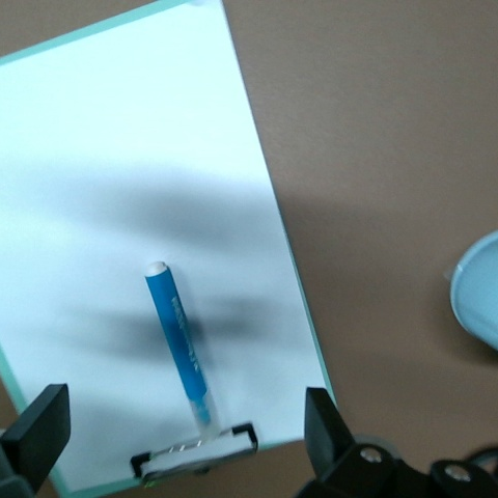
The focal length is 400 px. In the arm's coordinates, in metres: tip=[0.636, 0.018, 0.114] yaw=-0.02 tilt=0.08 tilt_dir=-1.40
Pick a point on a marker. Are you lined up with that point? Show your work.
Marker: at (178, 347)
Where the gripper would land: (197, 306)
Error right in the image ≈ -0.013 m
Error up in the image ≈ -0.024 m
Image right, in the arm's axes = (cos(yaw), sin(yaw)) = (cos(-0.02), sin(-0.02)) = (1.000, -0.020)
Image up, in the arm's axes = (-sin(yaw), cos(yaw)) = (0.020, 1.000)
Move = error right * image right + error up * image up = -0.013 * (1.000, -0.020) + (-0.024) * (0.020, 1.000) = (-0.013, -0.024) m
New position = tip + move = (0.636, 0.018) + (-0.013, -0.024) = (0.623, -0.006) m
Distance to move = sqrt((-0.013)^2 + (-0.024)^2) = 0.027 m
Lined up (within 0.02 m)? 0.027 >= 0.02, so no
